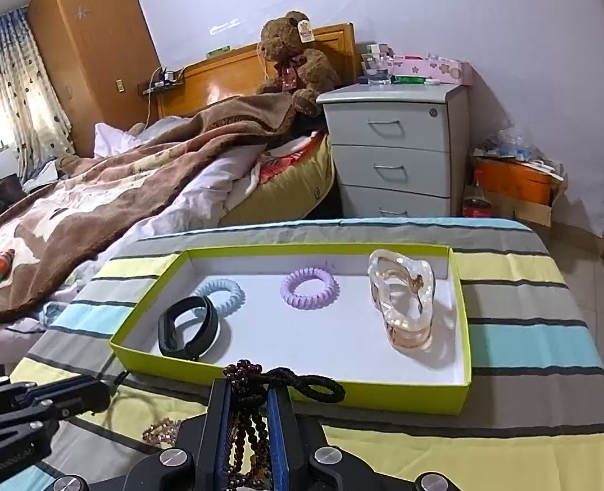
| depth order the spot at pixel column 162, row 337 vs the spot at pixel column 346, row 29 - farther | the spot at pixel column 346, row 29 |
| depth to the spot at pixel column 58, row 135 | 215 cm |
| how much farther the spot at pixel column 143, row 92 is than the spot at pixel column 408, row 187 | 94 cm |
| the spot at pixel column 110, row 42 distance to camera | 173 cm |
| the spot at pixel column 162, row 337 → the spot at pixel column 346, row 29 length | 138 cm |
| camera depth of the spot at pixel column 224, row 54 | 162 cm |
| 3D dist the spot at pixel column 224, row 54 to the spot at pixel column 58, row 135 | 157 cm |
